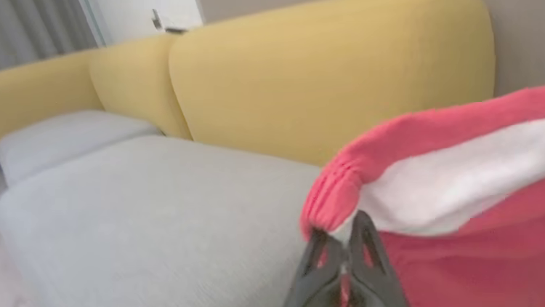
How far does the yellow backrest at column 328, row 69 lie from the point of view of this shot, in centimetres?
77.2 cm.
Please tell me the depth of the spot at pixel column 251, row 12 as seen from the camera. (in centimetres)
146.4 cm.
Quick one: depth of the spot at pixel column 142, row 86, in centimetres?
174.2 cm.
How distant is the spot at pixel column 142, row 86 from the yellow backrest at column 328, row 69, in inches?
46.9 in.
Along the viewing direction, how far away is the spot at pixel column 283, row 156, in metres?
1.037 m.
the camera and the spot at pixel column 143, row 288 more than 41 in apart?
No.
